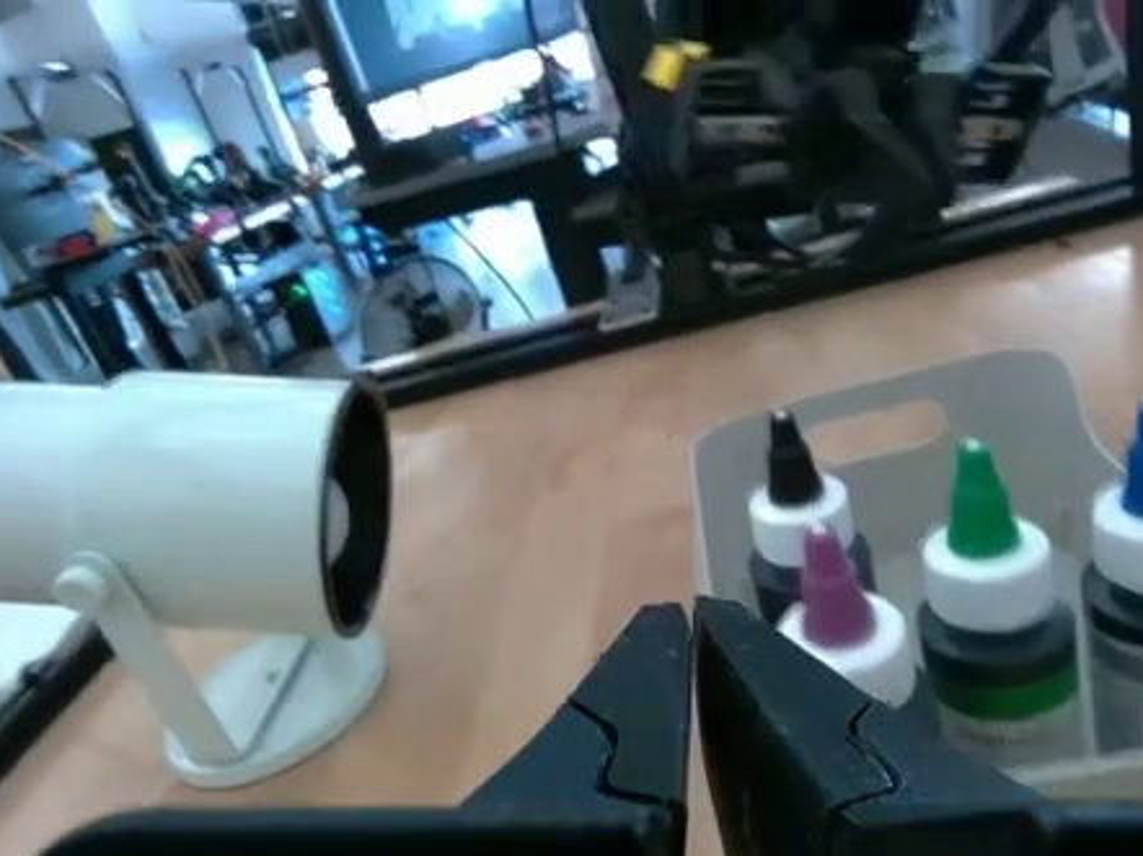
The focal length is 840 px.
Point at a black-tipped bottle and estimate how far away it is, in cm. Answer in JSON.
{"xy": [800, 500], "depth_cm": 22.9}
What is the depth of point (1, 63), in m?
4.26
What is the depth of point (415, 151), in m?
1.26
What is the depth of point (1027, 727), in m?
0.19
